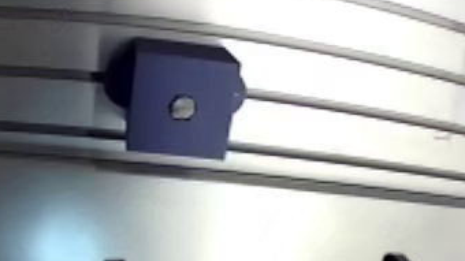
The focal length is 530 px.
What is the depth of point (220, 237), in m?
0.492
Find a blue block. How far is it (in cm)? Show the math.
Location: (186, 74)
Endpoints: (131, 94), (238, 104)
Size in the image = √((238 − 131)² + (104 − 94)²) = 107 px
Real size ≈ 7.8 cm
Depth = focal length × real size / size in the image = 530 × 7.8 / 107 = 38.6 cm
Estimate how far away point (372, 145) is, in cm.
46.8
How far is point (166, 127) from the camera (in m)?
0.377
